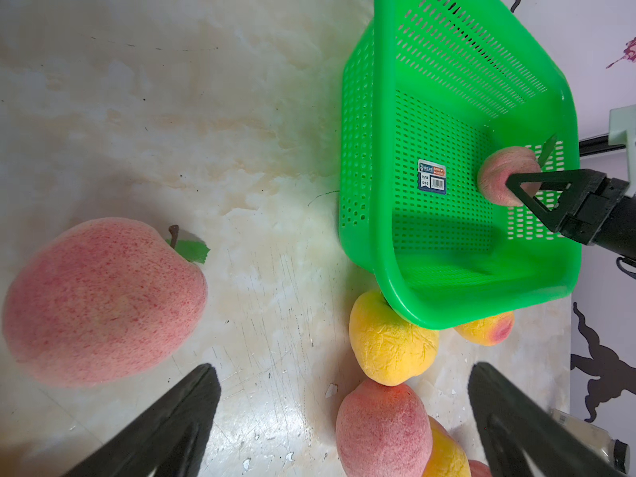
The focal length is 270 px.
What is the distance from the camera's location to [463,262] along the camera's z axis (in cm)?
32.4

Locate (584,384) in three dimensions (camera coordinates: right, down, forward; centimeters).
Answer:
(64.5, 33.1, 59.9)

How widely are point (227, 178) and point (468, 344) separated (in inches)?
14.20

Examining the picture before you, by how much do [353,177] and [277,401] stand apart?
0.585 ft

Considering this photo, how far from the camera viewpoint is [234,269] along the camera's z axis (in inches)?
8.00

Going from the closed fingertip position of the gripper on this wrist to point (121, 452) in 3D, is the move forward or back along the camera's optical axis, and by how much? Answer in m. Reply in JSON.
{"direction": "back", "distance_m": 0.026}

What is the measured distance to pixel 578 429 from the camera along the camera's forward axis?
45.1 cm

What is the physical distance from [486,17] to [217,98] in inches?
9.73

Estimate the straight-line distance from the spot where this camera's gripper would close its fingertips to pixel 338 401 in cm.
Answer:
17.9

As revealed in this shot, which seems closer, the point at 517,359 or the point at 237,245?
the point at 237,245

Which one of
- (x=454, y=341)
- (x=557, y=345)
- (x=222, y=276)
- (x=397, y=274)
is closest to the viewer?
(x=397, y=274)

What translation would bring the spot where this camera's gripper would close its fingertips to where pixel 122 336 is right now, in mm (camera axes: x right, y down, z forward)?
(-87, -10, 20)

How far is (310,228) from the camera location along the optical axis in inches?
9.22

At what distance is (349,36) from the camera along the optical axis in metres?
0.26

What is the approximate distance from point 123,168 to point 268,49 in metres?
0.14

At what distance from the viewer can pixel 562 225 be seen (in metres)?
0.27

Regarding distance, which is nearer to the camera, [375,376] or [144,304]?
[144,304]

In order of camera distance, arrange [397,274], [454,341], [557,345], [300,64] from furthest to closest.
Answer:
[557,345] > [454,341] > [300,64] > [397,274]

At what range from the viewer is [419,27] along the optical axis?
23.2 centimetres

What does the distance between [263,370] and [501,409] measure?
0.584 feet

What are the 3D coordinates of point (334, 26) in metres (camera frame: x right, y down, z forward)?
(0.016, -0.189, 0.247)

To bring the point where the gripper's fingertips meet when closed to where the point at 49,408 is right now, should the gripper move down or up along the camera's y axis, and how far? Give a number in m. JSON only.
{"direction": "down", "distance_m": 0.037}

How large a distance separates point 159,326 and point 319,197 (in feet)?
0.50

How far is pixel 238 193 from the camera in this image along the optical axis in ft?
0.67

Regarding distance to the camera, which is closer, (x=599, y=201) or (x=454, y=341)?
(x=599, y=201)

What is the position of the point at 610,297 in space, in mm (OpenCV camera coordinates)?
(694, 131, 577)

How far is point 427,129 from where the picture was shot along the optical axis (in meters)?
0.31
